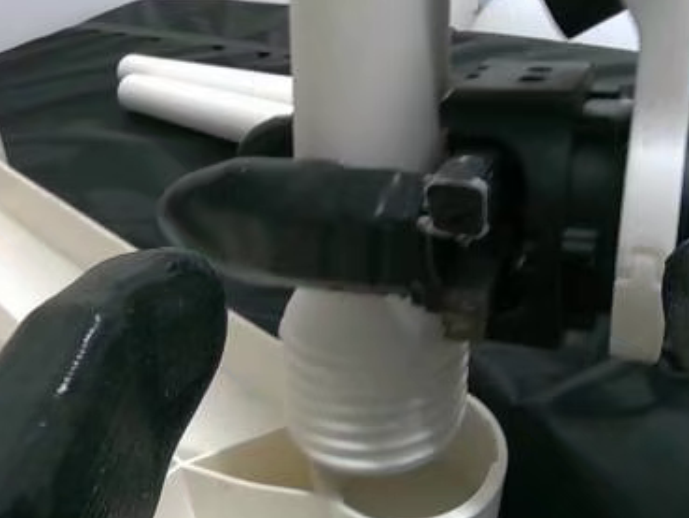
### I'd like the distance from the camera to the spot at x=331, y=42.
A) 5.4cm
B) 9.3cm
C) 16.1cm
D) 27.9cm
C

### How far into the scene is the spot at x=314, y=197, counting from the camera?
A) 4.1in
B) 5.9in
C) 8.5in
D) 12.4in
B

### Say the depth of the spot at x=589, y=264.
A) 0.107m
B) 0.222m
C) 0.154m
C

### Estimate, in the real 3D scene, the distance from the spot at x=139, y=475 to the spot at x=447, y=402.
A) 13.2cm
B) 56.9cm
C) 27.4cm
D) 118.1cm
A

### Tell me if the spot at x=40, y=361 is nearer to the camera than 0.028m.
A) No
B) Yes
A

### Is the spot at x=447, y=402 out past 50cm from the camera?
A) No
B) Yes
A

